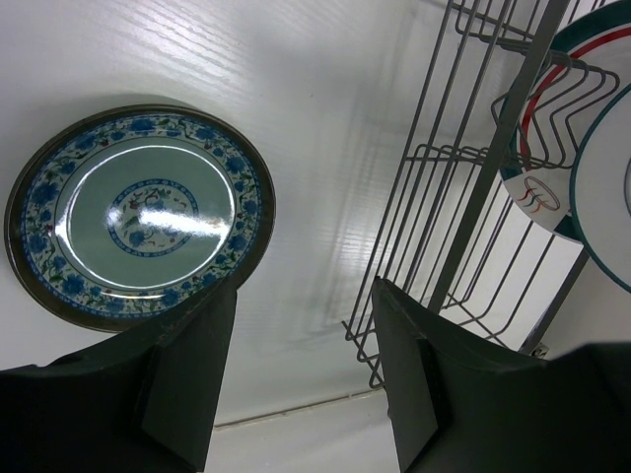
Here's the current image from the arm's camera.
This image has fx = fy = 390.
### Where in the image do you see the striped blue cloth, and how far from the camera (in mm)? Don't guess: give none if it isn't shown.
none

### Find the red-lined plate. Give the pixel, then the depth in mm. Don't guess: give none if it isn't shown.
(541, 188), 362 mm

